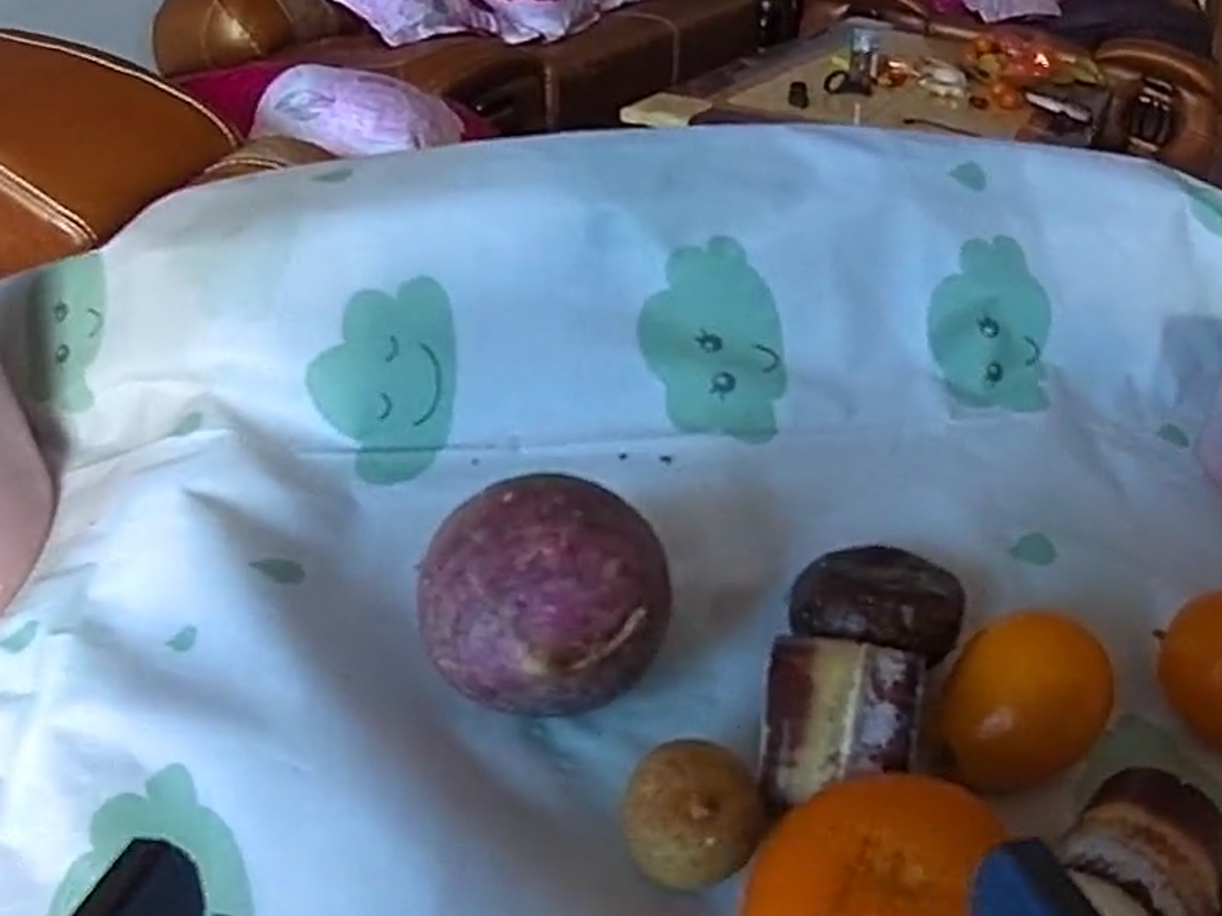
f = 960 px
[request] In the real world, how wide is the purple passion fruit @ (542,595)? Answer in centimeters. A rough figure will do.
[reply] 5
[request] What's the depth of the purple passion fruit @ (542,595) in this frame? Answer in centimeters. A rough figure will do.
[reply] 17
